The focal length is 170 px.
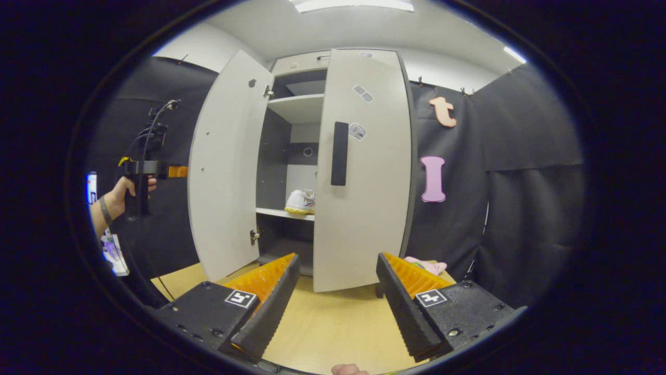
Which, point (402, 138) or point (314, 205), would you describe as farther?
point (314, 205)

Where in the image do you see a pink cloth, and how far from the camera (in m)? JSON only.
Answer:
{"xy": [426, 265], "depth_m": 0.619}

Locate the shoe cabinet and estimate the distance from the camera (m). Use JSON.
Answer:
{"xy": [291, 112], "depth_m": 0.622}

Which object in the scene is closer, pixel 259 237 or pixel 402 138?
pixel 402 138

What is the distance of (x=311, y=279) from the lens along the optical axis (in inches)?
23.02

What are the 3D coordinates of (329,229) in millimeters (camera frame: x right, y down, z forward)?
(-13, 97, 365)

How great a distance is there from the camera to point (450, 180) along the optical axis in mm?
873

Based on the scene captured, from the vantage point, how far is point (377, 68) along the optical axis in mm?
382

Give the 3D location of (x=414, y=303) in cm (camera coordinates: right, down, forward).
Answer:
(4.6, 7.3, 6.6)

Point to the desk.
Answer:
(333, 323)

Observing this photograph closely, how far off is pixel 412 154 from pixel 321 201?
0.291 meters

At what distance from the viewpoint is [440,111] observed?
2.840 ft

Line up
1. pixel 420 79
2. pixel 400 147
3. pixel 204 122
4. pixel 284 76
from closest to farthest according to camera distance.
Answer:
pixel 204 122, pixel 400 147, pixel 284 76, pixel 420 79

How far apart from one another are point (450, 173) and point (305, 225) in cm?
93.3

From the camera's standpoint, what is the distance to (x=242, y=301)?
6.0 cm

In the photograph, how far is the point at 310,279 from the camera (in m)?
0.588

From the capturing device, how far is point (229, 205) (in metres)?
0.402

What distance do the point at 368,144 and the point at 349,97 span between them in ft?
0.495

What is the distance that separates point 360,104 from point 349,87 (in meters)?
0.067

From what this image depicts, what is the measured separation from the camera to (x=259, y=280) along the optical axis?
0.096 meters
